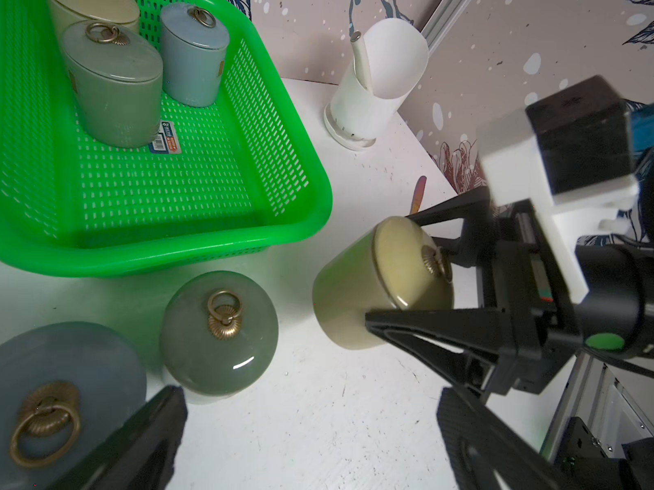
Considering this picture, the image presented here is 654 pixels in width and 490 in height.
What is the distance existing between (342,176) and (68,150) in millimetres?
361

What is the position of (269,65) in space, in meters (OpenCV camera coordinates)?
(-0.075, -0.220, 0.352)

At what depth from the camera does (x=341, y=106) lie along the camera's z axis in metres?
0.482

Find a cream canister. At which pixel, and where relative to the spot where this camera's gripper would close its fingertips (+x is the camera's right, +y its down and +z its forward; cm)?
[355,297], offset (2.4, -1.5, 9.6)

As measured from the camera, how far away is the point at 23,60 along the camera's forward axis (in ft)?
0.753

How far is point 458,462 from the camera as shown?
3.51 inches

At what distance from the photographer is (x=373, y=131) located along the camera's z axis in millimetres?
505

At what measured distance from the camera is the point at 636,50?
1.544 ft

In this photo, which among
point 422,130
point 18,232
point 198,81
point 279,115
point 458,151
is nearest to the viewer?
point 18,232

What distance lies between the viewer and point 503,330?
0.455 feet

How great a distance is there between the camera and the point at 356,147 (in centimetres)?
52.6

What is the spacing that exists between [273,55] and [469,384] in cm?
60.5

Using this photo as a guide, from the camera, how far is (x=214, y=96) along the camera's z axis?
39.1cm

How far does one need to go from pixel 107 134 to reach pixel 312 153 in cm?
21.9

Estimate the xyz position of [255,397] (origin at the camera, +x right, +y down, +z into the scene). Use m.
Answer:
(-0.067, 0.132, 0.254)

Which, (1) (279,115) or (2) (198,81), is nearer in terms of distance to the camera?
(1) (279,115)

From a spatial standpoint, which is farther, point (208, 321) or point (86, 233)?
point (86, 233)

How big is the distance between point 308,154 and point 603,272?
251 mm
